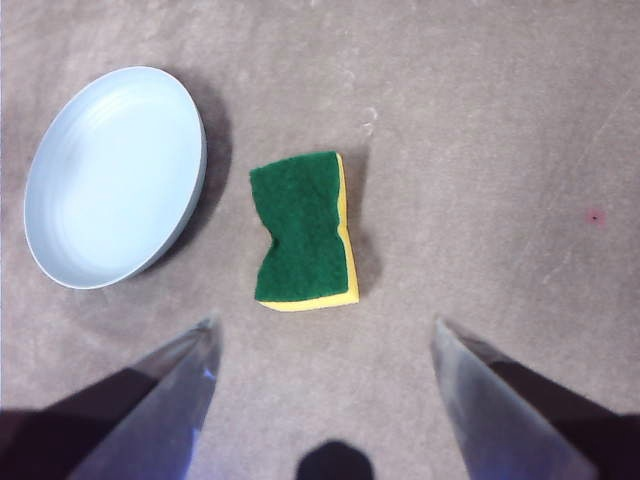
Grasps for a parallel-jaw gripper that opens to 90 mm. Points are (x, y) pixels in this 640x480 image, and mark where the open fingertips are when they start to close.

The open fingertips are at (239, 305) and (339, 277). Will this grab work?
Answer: No

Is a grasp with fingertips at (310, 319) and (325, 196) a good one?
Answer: No

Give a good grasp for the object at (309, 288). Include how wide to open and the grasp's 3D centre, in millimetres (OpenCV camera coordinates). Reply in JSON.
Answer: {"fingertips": [[263, 248], [367, 226]], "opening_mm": 81, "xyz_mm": [-11, 0, 320]}

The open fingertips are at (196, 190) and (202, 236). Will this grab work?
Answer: No

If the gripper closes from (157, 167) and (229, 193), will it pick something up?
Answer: Yes

